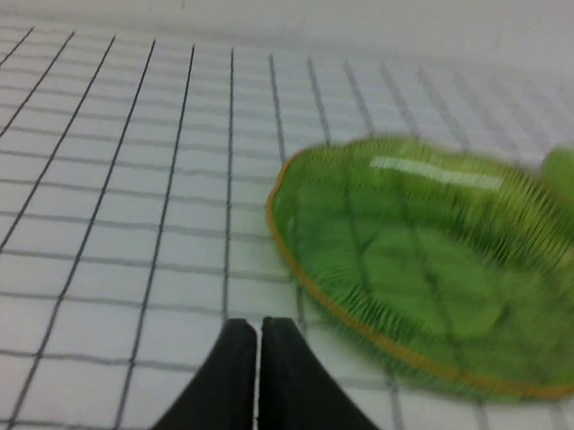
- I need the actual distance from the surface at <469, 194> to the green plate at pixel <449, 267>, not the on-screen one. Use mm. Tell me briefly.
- Going straight from the surface at <469, 194> to the green plate at pixel <449, 267> covers 78mm.
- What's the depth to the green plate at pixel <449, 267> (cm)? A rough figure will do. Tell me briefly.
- The range from the camera to the green plate at pixel <449, 267> is 42cm.
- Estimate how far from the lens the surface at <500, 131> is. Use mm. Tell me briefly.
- From the lens, the surface at <500, 131> is about 649mm away.
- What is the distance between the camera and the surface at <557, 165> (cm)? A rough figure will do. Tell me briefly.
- The depth of the surface at <557, 165> is 51cm.
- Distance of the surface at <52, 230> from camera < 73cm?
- yes
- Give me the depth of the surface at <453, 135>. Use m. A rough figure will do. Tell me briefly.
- The estimated depth of the surface at <453, 135> from the camera is 0.62m.
